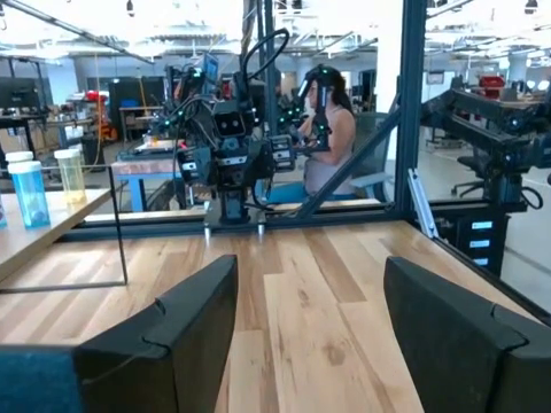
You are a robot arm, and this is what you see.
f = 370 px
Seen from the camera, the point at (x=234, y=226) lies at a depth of 741 mm.
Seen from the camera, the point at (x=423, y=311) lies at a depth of 84 mm.
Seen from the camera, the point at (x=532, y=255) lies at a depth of 2517 mm.
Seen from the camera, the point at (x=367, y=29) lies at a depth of 3804 mm.
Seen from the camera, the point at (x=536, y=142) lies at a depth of 734 mm.
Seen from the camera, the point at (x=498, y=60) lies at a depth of 3937 mm.
